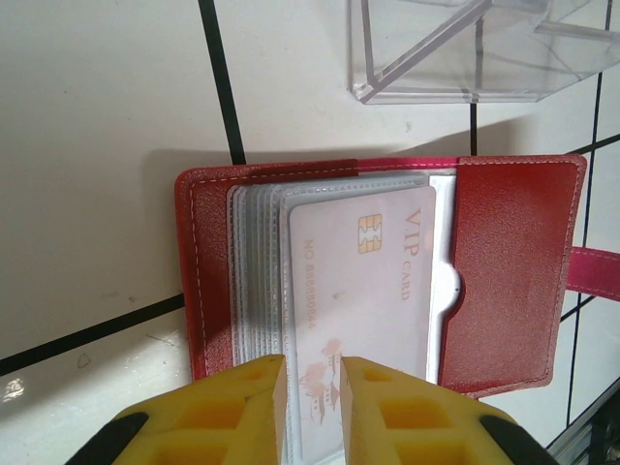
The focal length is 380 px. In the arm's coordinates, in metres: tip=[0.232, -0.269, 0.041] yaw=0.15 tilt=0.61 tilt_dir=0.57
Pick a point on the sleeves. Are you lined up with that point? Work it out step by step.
Sleeves: at (254, 281)
Spot straight below the gripper: (278, 343)
Offset right in the picture ~ -0.005 m
Offset up in the picture ~ 0.019 m
Picture right, in the arm's axes = (cos(yaw), sin(yaw)) = (cos(0.15), sin(0.15)) = (0.989, 0.149)
Picture up, in the arm's axes = (-sin(yaw), cos(yaw)) = (-0.149, 0.989)
Move = offset right * picture right + offset up * picture up = -0.005 * (0.989, 0.149) + 0.019 * (-0.149, 0.989) = (-0.008, 0.018) m
New position = tip + move = (0.232, -0.269) + (-0.008, 0.018) = (0.224, -0.251) m
Distance to move = sqrt((-0.008)**2 + 0.018**2) = 0.01970 m
Lined up (within 0.02 m)? 0.01970 < 0.02, so yes
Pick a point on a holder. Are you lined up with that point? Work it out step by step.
Holder: at (509, 271)
Spot straight below the gripper: (278, 343)
Offset right in the picture ~ 0.103 m
Offset up in the picture ~ 0.005 m
Picture right, in the arm's axes = (cos(yaw), sin(yaw)) = (cos(0.15), sin(0.15)) = (0.989, 0.149)
Picture up, in the arm's axes = (-sin(yaw), cos(yaw)) = (-0.149, 0.989)
Move = offset right * picture right + offset up * picture up = 0.103 * (0.989, 0.149) + 0.005 * (-0.149, 0.989) = (0.101, 0.020) m
New position = tip + move = (0.232, -0.269) + (0.101, 0.020) = (0.333, -0.249) m
Distance to move = sqrt(0.101**2 + 0.020**2) = 0.103 m
Lined up (within 0.02 m)? 0.103 >= 0.02, so no
